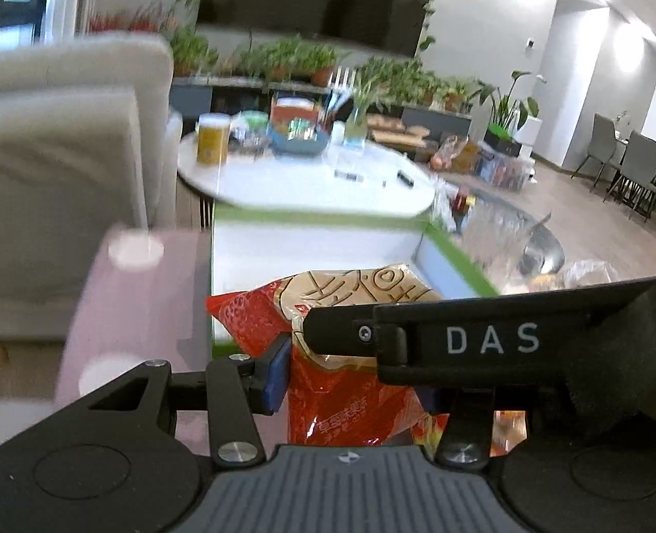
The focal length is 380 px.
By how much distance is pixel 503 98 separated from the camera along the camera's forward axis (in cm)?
284.8

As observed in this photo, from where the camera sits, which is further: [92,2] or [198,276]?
[92,2]

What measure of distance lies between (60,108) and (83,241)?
0.26 meters

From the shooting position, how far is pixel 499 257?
0.45 meters

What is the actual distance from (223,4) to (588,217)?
342.6 centimetres

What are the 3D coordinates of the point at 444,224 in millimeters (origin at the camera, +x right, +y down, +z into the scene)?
(329, -119, 1044)

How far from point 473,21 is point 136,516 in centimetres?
344.4

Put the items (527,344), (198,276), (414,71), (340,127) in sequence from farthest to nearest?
(414,71), (340,127), (198,276), (527,344)

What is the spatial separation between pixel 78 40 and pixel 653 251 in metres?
4.10

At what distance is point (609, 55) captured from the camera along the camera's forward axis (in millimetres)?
3072

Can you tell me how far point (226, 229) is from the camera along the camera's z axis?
43.1 cm

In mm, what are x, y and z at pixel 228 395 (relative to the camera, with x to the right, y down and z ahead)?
(-24, 30, 85)

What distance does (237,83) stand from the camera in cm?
220.4

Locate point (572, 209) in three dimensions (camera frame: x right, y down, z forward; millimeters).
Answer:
(2200, -497, 2927)

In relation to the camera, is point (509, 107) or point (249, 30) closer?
point (249, 30)

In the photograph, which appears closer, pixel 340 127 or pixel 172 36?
pixel 340 127

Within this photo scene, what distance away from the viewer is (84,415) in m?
0.07

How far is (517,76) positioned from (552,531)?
10.906 feet

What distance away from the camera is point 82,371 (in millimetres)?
276

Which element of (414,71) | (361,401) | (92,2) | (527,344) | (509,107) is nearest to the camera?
(527,344)

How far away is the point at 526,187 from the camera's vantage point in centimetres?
307.8

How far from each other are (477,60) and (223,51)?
208.5cm

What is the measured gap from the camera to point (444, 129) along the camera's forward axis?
9.189ft
